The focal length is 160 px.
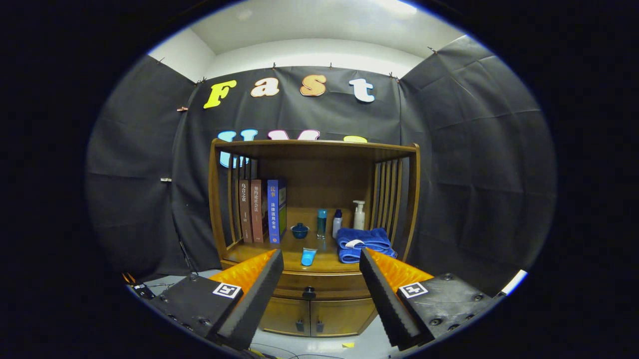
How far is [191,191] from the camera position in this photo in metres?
0.972

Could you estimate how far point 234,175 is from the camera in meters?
0.530

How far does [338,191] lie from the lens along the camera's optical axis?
734mm

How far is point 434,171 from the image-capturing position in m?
0.864

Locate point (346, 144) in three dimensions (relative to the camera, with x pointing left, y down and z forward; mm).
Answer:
(-56, -114, 377)

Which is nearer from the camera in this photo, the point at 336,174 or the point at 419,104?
the point at 336,174

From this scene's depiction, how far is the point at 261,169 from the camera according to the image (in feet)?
2.337

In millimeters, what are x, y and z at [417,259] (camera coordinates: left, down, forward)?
(-659, 584, 895)

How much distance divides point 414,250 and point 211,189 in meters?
1.224

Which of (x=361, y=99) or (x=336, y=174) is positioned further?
(x=361, y=99)

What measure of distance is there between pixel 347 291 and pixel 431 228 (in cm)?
77.1

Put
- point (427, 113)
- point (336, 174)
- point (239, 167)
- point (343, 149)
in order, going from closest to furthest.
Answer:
point (343, 149) → point (239, 167) → point (336, 174) → point (427, 113)

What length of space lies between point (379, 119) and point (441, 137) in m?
0.469

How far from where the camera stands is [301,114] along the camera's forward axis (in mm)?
978

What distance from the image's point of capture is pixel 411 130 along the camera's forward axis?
1031mm

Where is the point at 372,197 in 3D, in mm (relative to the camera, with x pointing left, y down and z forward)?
(-228, 58, 737)

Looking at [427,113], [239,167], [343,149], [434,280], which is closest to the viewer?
[434,280]

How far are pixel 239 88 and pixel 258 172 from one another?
3.058 ft

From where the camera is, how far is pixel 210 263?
1027mm

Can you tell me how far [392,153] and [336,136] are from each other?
0.644 m

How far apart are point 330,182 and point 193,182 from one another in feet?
3.496

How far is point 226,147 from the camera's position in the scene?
1.252 ft

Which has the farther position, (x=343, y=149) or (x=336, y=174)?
(x=336, y=174)
